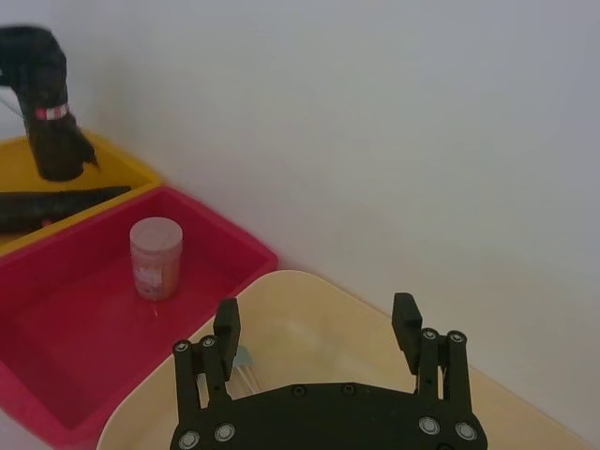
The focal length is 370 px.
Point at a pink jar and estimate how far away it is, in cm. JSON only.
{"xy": [157, 236], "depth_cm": 36.0}
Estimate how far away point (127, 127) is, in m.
0.478
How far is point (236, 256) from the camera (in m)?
0.417
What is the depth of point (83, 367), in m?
0.330
